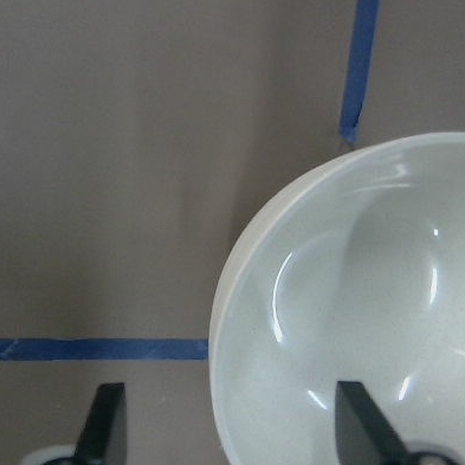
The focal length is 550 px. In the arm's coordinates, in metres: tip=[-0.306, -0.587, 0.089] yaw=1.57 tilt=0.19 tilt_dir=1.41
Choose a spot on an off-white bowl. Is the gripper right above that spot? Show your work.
Off-white bowl: at (400, 270)
Where the gripper would land: (209, 371)
Gap right in the image ~ 0.104 m
Gap up in the image ~ 0.014 m
Image right, in the arm's axes = (cos(yaw), sin(yaw)) = (cos(1.57), sin(1.57)) = (0.001, 1.000)
Image up, in the arm's axes = (-sin(yaw), cos(yaw)) = (-1.000, 0.001)
Move = gap right * image right + gap up * image up = 0.104 * (0.001, 1.000) + 0.014 * (-1.000, 0.001) = (-0.014, 0.104) m
Target = tip + move = (-0.306, -0.587) + (-0.014, 0.104) = (-0.320, -0.483) m
Distance to move = sqrt((-0.014)**2 + 0.104**2) = 0.105 m
Lined up (within 0.02 m)? 0.105 >= 0.02, so no
